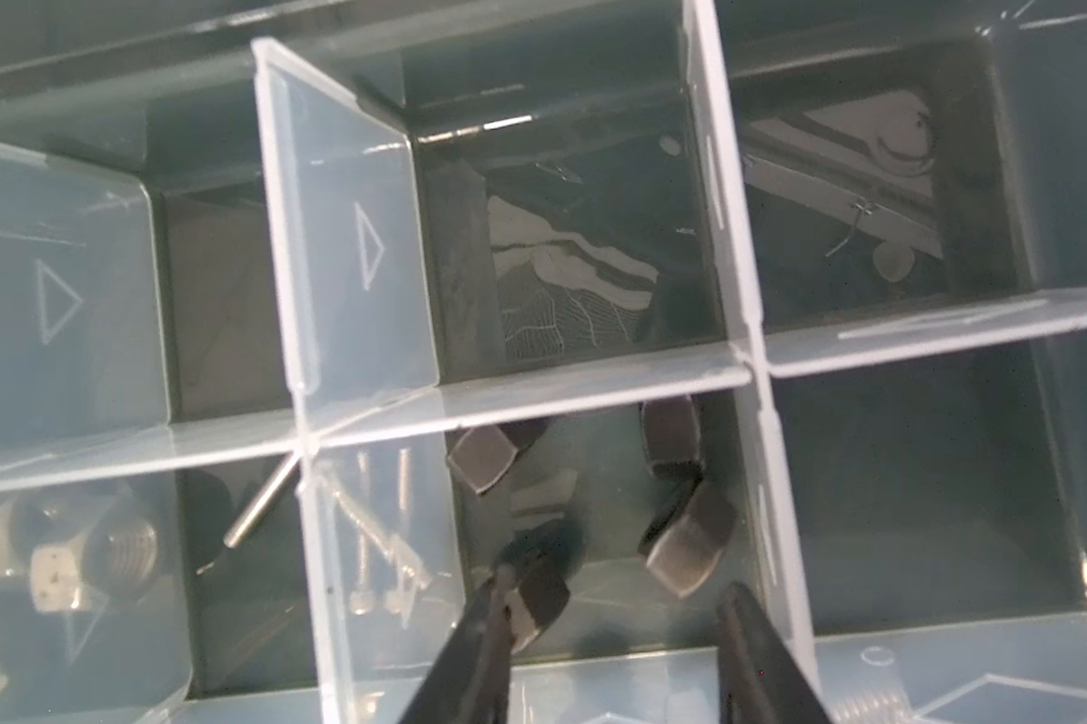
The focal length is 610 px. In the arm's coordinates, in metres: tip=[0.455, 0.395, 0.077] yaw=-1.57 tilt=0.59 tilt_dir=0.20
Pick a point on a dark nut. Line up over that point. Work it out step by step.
Dark nut: at (687, 535)
Spot straight below the gripper: (631, 523)
Gap right in the image ≈ 0.013 m
Gap up in the image ≈ 0.001 m
Image right, in the arm's axes = (cos(yaw), sin(yaw)) = (cos(-1.57), sin(-1.57)) = (0.001, -1.000)
Image up, in the arm's axes = (-sin(yaw), cos(yaw)) = (1.000, 0.001)
Move = gap right × image right + gap up × image up = 0.013 × (0.001, -1.000) + 0.001 × (1.000, 0.001) = (0.001, -0.013) m
Goal = tip + move = (0.455, 0.395) + (0.001, -0.013) = (0.456, 0.382) m
Length of the move = √(0.001² + (-0.013)²) = 0.013 m
Already lined up (within 0.02 m)? 0.013 < 0.02, so yes
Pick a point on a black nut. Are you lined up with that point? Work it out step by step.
Black nut: at (487, 447)
Spot straight below the gripper: (631, 523)
Gap right in the image ≈ -0.030 m
Gap up in the image ≈ 0.019 m
Image right, in the arm's axes = (cos(yaw), sin(yaw)) = (cos(-1.57), sin(-1.57)) = (0.001, -1.000)
Image up, in the arm's axes = (-sin(yaw), cos(yaw)) = (1.000, 0.001)
Move = gap right × image right + gap up × image up = -0.030 × (0.001, -1.000) + 0.019 × (1.000, 0.001) = (0.019, 0.030) m
Goal = tip + move = (0.455, 0.395) + (0.019, 0.030) = (0.474, 0.425) m
Length of the move = √(0.019² + 0.030²) = 0.036 m
Lined up (within 0.02 m)? 0.036 ≥ 0.02, so no
